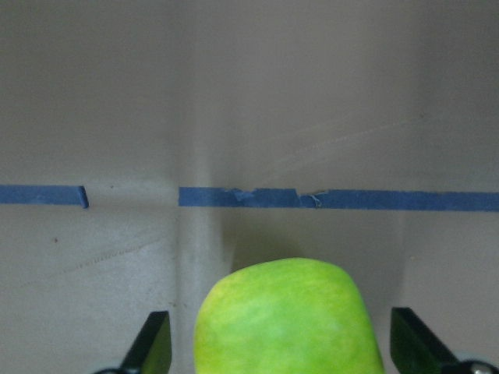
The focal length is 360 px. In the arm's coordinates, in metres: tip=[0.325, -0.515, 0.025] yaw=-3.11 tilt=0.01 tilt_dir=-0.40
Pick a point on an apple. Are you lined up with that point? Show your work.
Apple: at (288, 315)
Going straight down, the gripper lands at: (278, 318)
Error right in the image ≈ 0.004 m
Error up in the image ≈ 0.005 m
Image right, in the arm's axes = (cos(yaw), sin(yaw)) = (cos(-3.11), sin(-3.11)) = (-1.000, -0.032)
Image up, in the arm's axes = (-sin(yaw), cos(yaw)) = (0.032, -1.000)
Move = error right × image right + error up × image up = 0.004 × (-1.000, -0.032) + 0.005 × (0.032, -1.000) = (-0.004, -0.005) m
Target = tip + move = (0.325, -0.515) + (-0.004, -0.005) = (0.321, -0.520) m
Length of the move = √((-0.004)² + (-0.005)²) = 0.006 m
Lined up (within 0.02 m)? 0.006 < 0.02, so yes
